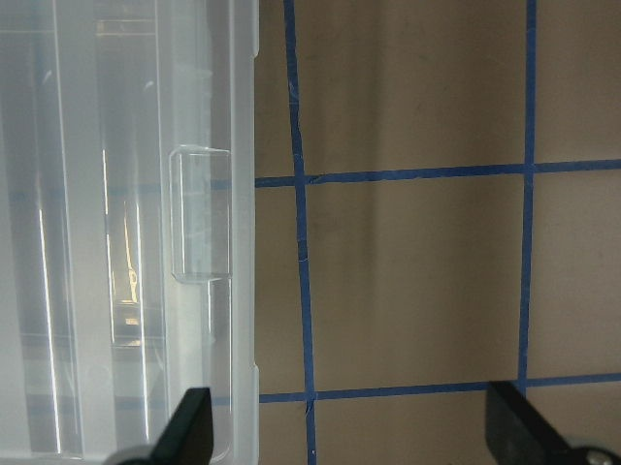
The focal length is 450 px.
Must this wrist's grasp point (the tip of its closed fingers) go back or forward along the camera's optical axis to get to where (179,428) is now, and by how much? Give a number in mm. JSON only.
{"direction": "back", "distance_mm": 41}

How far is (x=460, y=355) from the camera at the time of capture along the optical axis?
1.625ft

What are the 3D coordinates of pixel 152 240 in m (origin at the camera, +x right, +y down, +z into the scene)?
(-0.150, 0.008, 0.424)

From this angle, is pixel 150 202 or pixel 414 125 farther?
pixel 414 125

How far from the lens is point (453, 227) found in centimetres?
47.3

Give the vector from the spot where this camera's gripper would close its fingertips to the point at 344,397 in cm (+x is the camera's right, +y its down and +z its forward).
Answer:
(2.4, 12.6, 34.0)

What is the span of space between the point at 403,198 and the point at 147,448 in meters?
0.36

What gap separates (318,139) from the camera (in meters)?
0.45

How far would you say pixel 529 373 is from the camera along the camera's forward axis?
1.642ft

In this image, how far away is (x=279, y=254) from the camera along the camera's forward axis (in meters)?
0.47

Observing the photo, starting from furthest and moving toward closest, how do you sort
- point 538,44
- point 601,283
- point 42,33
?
point 601,283, point 538,44, point 42,33

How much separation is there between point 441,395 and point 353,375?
0.10 m

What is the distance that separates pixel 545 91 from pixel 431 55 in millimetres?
122

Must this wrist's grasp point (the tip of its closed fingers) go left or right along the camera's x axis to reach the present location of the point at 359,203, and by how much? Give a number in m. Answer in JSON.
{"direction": "right", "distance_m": 0.037}

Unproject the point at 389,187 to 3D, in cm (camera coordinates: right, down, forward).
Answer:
(7.9, -4.6, 46.4)

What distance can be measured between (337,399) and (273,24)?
1.303 feet

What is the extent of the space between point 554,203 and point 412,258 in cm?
15.8

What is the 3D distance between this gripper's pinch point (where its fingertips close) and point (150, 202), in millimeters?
318

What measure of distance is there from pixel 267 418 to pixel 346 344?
0.12 m

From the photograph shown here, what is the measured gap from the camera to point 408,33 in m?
0.44

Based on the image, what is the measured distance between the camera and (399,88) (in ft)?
1.47

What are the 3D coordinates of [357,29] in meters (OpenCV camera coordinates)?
(0.044, -0.198, 0.439)

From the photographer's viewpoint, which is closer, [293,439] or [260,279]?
[260,279]

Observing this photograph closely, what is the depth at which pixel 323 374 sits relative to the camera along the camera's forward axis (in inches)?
19.47

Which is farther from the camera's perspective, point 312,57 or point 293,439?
point 293,439

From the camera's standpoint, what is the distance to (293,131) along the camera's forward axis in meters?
0.45

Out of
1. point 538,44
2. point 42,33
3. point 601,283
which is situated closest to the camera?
point 42,33
